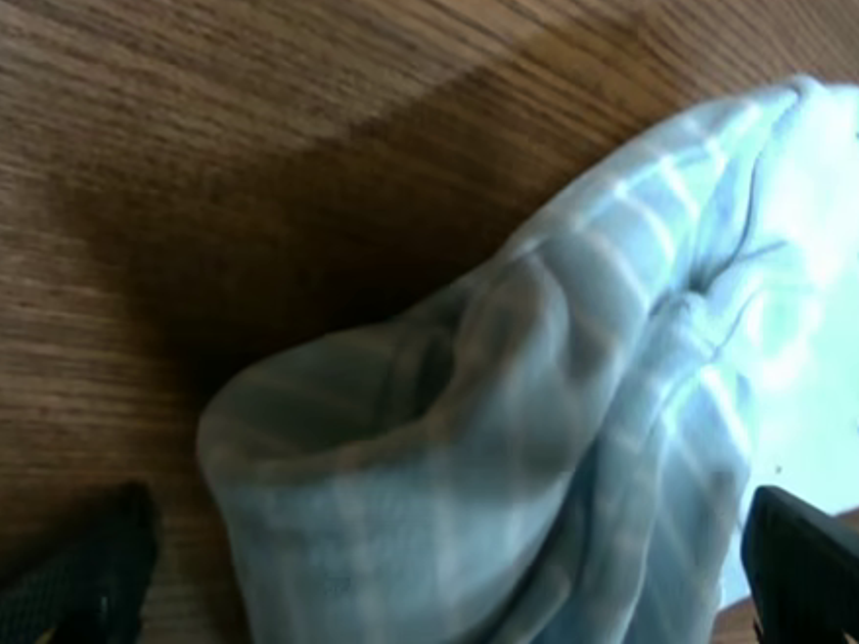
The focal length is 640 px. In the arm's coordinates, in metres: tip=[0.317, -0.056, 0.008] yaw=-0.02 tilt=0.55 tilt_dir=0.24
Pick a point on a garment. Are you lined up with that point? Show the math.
Garment: pixel (486, 464)
Where the gripper would land: (445, 517)
Error right in the picture ≈ 0.002 m
Error up in the picture ≈ 0.013 m
Picture right, in the arm's axes = (cos(yaw), sin(yaw)) = (cos(-0.02), sin(-0.02)) = (1.000, -0.020)
Picture up, in the arm's axes = (-sin(yaw), cos(yaw)) = (0.020, 1.000)
Move = error right * picture right + error up * picture up = 0.002 * (1.000, -0.020) + 0.013 * (0.020, 1.000) = (0.002, 0.013) m
Target = tip + move = (0.317, -0.056) + (0.002, 0.013) = (0.319, -0.043) m
Distance to move = sqrt(0.002^2 + 0.013^2) = 0.013 m
Lined up (within 0.02 m)? 0.013 < 0.02, so yes
